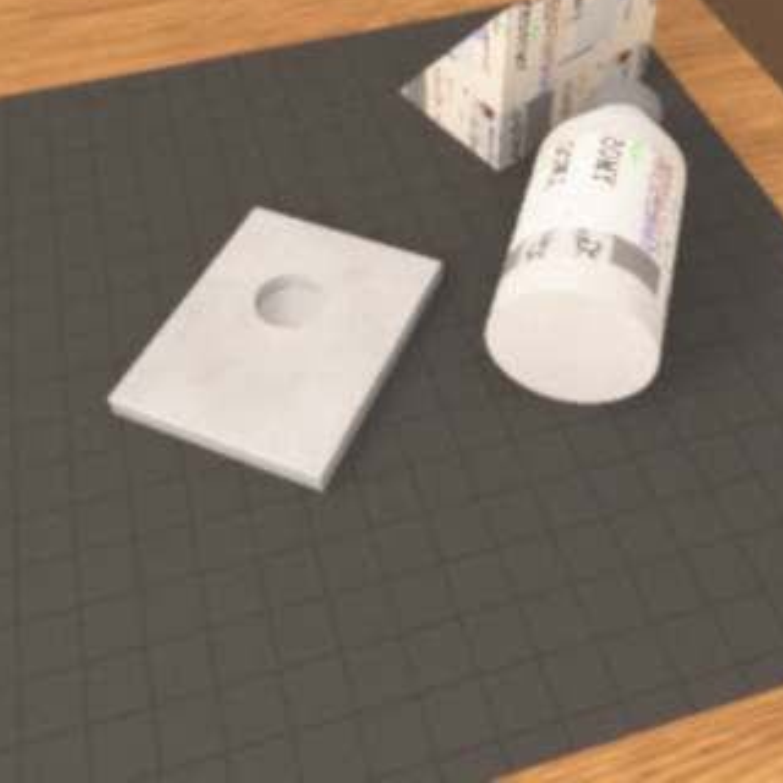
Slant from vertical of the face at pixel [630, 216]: 68 deg
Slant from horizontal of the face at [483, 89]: 90 deg
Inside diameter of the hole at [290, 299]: 26 mm
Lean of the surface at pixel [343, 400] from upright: 89 deg
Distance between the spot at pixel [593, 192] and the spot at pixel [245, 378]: 134 mm
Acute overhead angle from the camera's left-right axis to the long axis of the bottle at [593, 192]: 73 deg
